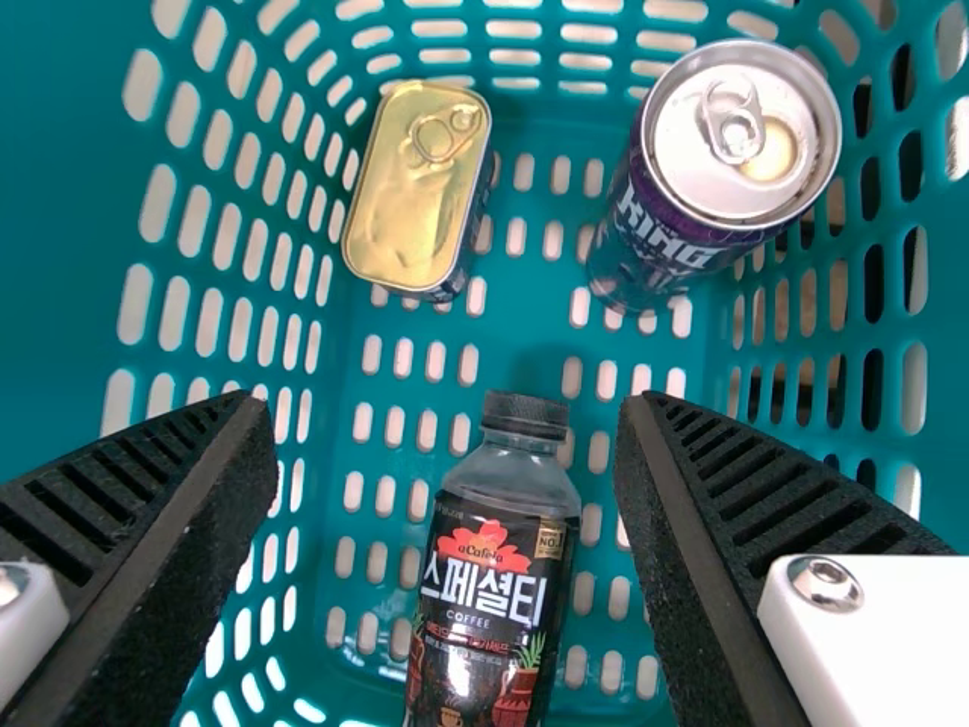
Length of the gold-lidded tin (longest side)?
(1) 30 mm
(2) 105 mm
(3) 57 mm
(2) 105 mm

Planning a pinch grasp: is the gold-lidded tin narrower than the 72 mm finger gap?
(1) No
(2) Yes
(2) Yes

Please compute the straight-line distance between the dark purple drink can near (x=735, y=135) and the coffee bottle near (x=494, y=591).
(1) 97 mm
(2) 188 mm
(2) 188 mm

How far into the scene is the gold-lidded tin, counting from the camera?
(1) 609 mm
(2) 280 mm
(3) 413 mm
(2) 280 mm

